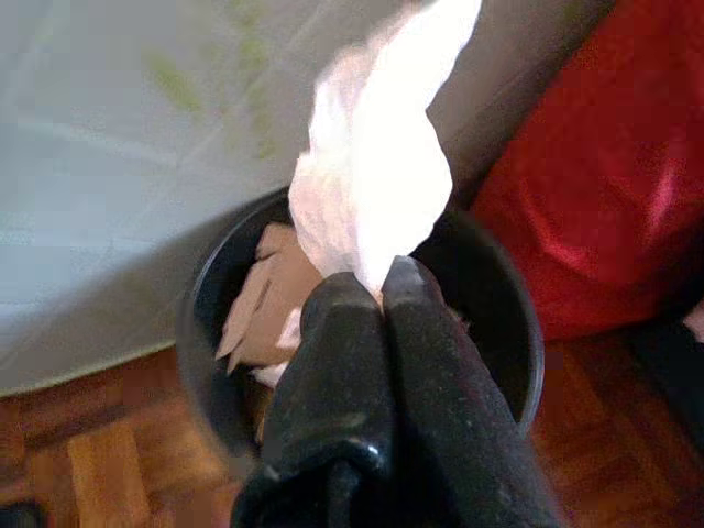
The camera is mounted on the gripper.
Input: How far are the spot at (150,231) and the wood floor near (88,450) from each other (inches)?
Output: 14.2 inches
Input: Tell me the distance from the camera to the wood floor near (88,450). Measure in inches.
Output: 22.3 inches
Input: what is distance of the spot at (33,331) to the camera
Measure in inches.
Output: 18.6 inches
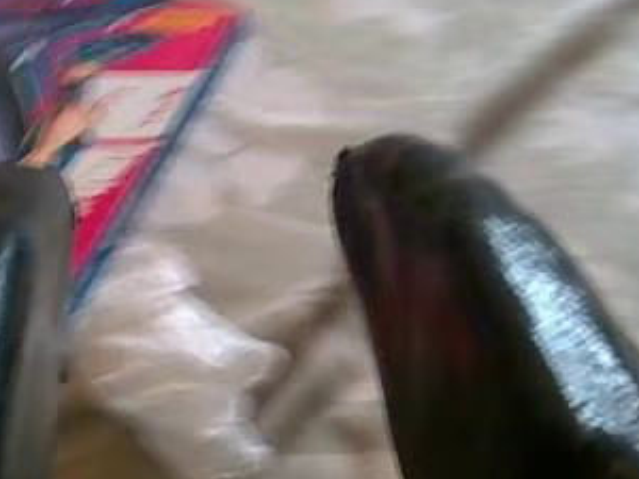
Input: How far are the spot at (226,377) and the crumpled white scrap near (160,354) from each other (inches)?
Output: 0.8 inches
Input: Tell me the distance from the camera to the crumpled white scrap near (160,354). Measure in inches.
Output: 9.0 inches
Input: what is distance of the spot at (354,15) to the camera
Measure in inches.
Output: 15.4 inches
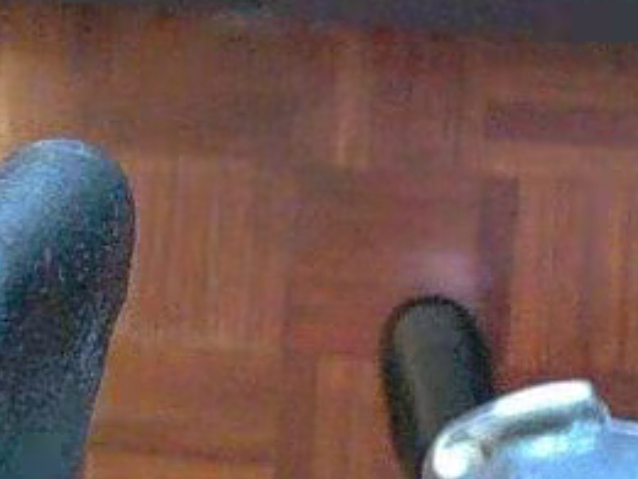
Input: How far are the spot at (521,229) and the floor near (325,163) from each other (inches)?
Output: 5.6 inches
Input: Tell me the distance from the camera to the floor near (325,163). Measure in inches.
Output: 26.8 inches
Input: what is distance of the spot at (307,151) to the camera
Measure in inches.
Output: 26.8 inches
